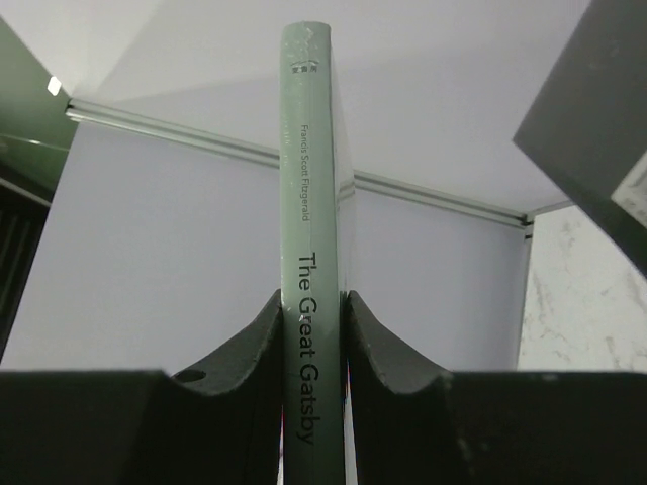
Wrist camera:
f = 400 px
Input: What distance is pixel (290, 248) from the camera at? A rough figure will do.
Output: It's 119 millimetres away.
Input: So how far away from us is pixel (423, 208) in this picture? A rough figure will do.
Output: Somewhere near 852 millimetres.
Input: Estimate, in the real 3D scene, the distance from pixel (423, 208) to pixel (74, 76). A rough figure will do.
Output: Around 685 millimetres.
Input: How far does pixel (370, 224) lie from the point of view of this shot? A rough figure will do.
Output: Somewhere near 825 millimetres.
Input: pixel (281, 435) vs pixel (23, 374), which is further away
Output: Pixel (281, 435), by depth.
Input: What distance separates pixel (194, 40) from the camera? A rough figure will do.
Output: It's roughly 483 millimetres from the lens.
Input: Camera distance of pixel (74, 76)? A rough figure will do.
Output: I'd estimate 629 millimetres.
